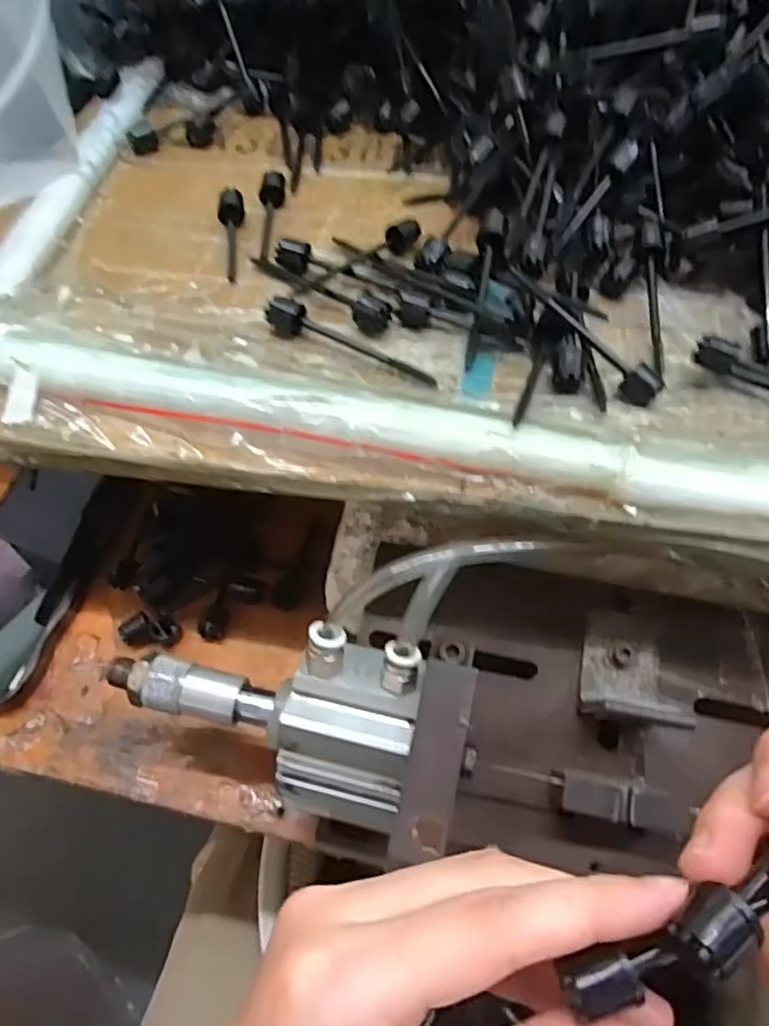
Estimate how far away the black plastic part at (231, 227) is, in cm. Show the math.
Edges: (223, 189), (236, 282)
Actual size ≈ 5.0 cm
Size in the image = √((236 - 223)² + (282 - 189)²) = 94 px
Focal length ≈ 640 px
Distance from the camera = focal length × actual size / size in the image = 640 × 5.0 / 94 = 34.0 cm
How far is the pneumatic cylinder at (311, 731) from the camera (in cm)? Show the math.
Edges: (106, 671), (460, 772)
Actual size ≈ 15.4 cm
Size in the image = √((460 - 106)² + (772 - 671)²) = 368 px
Distance from the camera = focal length × actual size / size in the image = 640 × 15.4 / 368 = 26.8 cm
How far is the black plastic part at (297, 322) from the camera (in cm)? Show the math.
Edges: (264, 309), (437, 387)
Actual size ≈ 8.8 cm
Size in the image = √((437 - 264)² + (387 - 309)²) = 190 px
Distance from the camera = focal length × actual size / size in the image = 640 × 8.8 / 190 = 29.6 cm
